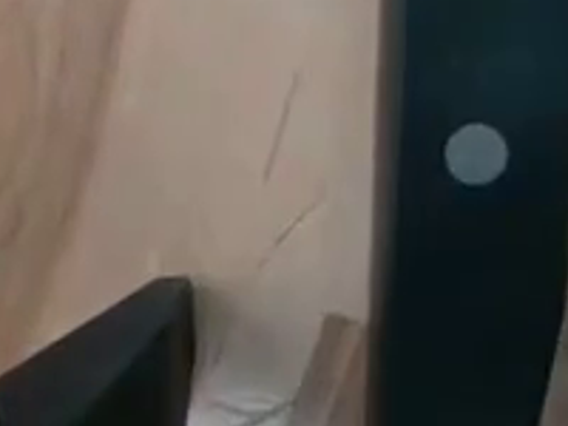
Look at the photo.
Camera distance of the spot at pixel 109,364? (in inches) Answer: 3
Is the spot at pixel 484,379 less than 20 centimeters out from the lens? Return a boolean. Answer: True
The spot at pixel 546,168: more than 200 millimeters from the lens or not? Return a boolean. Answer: False
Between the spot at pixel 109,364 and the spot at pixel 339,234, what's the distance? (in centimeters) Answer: 3
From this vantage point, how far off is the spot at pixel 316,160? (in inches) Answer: 4
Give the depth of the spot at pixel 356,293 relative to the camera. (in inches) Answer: 4
